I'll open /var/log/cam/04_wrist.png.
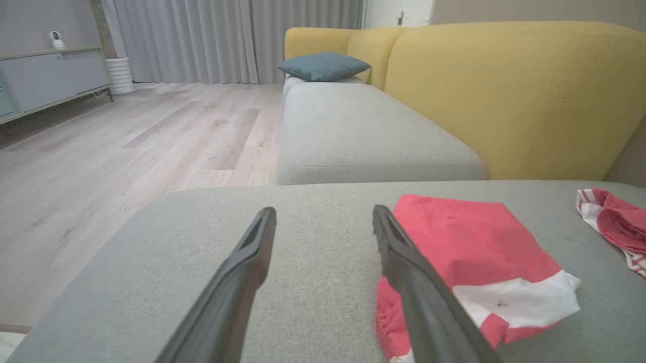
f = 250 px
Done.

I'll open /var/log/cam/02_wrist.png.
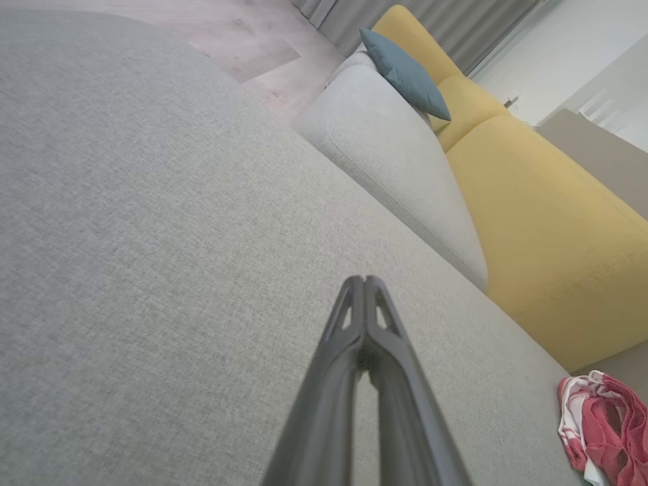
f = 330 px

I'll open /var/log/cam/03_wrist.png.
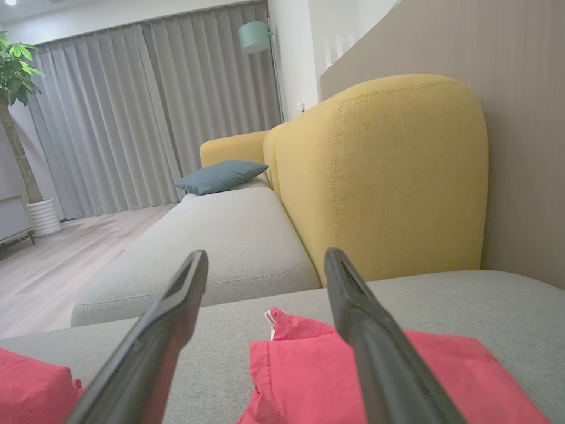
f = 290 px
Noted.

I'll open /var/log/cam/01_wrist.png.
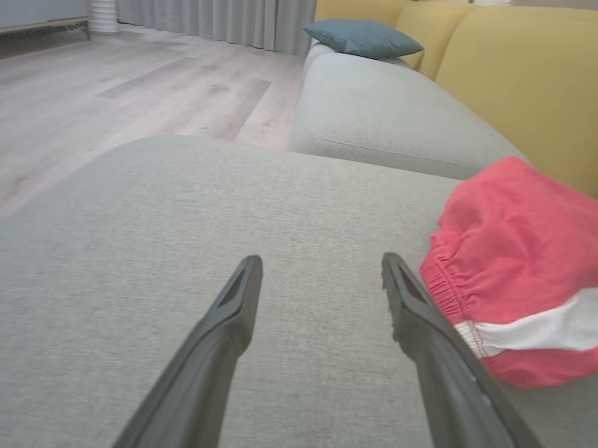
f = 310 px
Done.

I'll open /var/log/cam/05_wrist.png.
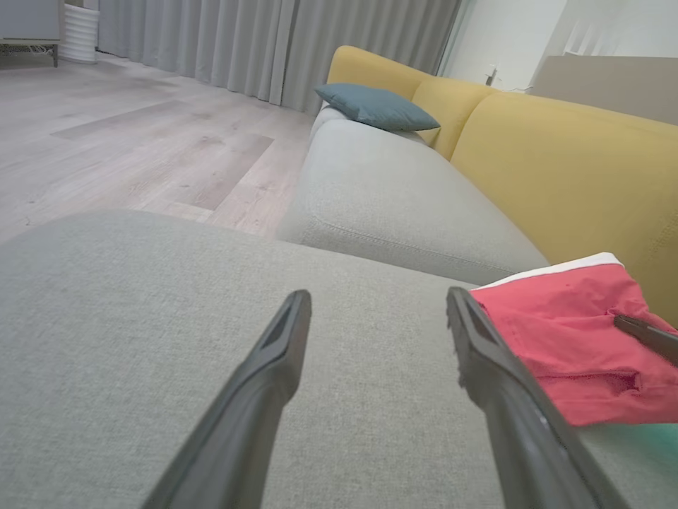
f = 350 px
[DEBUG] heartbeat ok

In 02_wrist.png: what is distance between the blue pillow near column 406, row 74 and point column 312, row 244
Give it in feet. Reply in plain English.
Best guess: 5.1 feet.
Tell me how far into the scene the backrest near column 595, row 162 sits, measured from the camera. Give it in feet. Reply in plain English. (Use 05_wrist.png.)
I'd estimate 2.3 feet.
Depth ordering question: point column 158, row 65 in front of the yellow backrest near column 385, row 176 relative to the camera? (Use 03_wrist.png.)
No
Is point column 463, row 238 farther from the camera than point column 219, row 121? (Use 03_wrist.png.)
No
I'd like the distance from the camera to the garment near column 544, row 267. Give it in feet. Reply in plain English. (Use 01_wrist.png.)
The camera is 0.6 feet from the garment near column 544, row 267.
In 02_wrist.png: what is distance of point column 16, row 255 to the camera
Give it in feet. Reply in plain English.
0.5 feet.
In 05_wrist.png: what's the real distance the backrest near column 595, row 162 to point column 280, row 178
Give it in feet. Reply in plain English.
Roughly 4.3 feet.
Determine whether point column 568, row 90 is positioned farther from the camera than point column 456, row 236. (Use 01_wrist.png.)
Yes
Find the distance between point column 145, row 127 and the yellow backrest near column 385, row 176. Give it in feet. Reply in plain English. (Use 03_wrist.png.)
12.1 feet or so.
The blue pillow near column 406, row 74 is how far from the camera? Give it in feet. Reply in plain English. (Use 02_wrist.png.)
Roughly 5.1 feet.
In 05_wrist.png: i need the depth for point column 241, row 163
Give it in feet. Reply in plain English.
Roughly 5.6 feet.
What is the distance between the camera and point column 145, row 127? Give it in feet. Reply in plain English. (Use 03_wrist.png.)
Roughly 11.7 feet.
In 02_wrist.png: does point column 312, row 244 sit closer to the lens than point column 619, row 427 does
Yes
